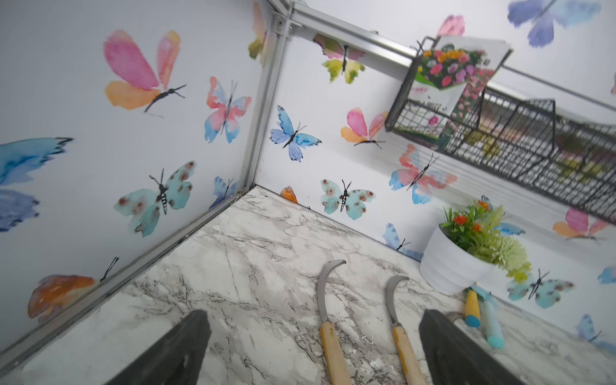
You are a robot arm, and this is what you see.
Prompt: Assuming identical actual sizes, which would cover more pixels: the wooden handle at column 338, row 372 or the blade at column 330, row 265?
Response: the wooden handle

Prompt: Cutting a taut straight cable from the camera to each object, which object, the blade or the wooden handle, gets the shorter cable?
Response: the wooden handle

